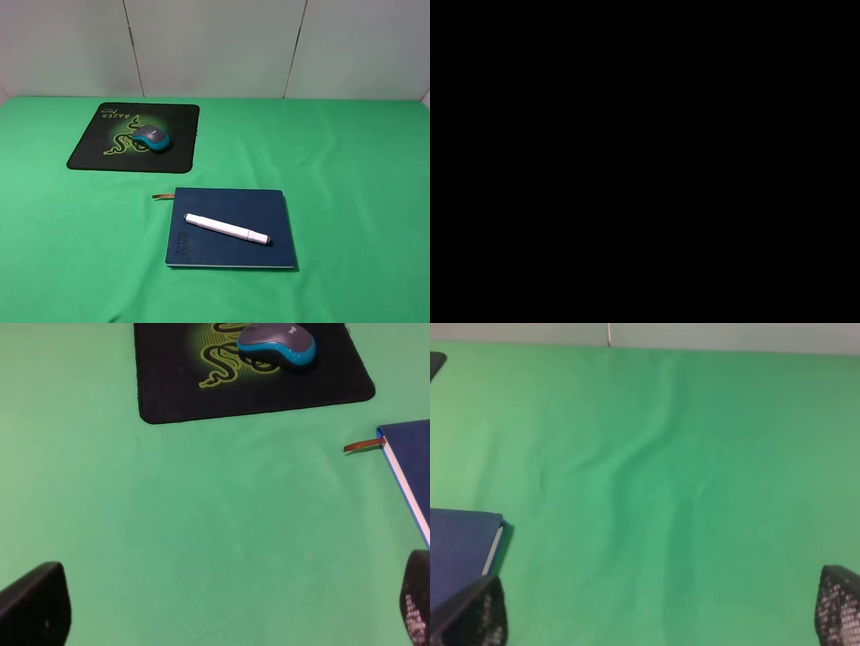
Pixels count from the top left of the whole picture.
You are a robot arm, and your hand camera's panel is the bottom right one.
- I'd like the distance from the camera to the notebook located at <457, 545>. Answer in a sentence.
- Its depth is about 405 millimetres.
